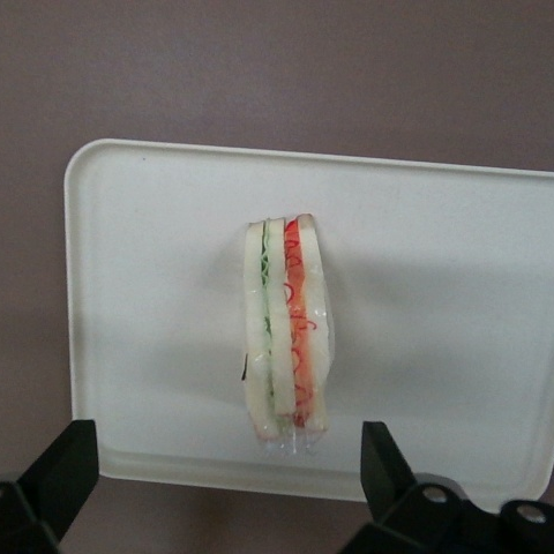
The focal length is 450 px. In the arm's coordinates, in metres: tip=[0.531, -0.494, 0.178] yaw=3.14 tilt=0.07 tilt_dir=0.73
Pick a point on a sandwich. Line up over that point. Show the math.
Sandwich: at (284, 336)
Where the gripper would land: (252, 341)
Gap right in the image ≈ 0.018 m
Gap up in the image ≈ 0.003 m
Image right, in the arm's axes = (cos(yaw), sin(yaw)) = (cos(3.14), sin(3.14)) = (-1.000, 0.002)
Image up, in the arm's axes = (-sin(yaw), cos(yaw)) = (-0.002, -1.000)
Move = gap right × image right + gap up × image up = 0.018 × (-1.000, 0.002) + 0.003 × (-0.002, -1.000) = (-0.018, -0.003) m
Goal = tip + move = (0.531, -0.494) + (-0.018, -0.003) = (0.513, -0.497) m
Length of the move = √((-0.018)² + (-0.003)²) = 0.018 m
Lined up before moving (within 0.02 m)? 0.018 < 0.02, so yes
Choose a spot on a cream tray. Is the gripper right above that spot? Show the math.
Cream tray: at (448, 323)
Where the gripper would land: (252, 341)
Gap right in the image ≈ 0.138 m
Gap up in the image ≈ -0.015 m (measured parallel to the ground, though from here the point appears above the landing spot)
Image right, in the arm's axes = (cos(yaw), sin(yaw)) = (cos(3.14), sin(3.14)) = (-1.000, 0.002)
Image up, in the arm's axes = (-sin(yaw), cos(yaw)) = (-0.002, -1.000)
Move = gap right × image right + gap up × image up = 0.138 × (-1.000, 0.002) + (-0.015) × (-0.002, -1.000) = (-0.138, 0.015) m
Goal = tip + move = (0.531, -0.494) + (-0.138, 0.015) = (0.393, -0.479) m
Length of the move = √((-0.138)² + 0.015²) = 0.139 m
Lined up (within 0.02 m)? 0.139 ≥ 0.02, so no
